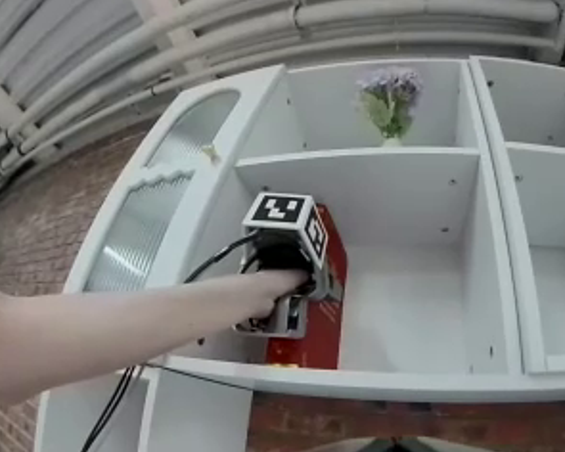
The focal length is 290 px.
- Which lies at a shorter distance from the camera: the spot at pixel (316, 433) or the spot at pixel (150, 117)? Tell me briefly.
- The spot at pixel (316, 433) is the nearer one.
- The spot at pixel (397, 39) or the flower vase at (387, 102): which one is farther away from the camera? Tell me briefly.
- It would be the spot at pixel (397, 39).
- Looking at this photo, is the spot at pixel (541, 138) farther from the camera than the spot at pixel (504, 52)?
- no
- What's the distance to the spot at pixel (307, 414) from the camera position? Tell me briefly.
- It's 19.6 inches away.
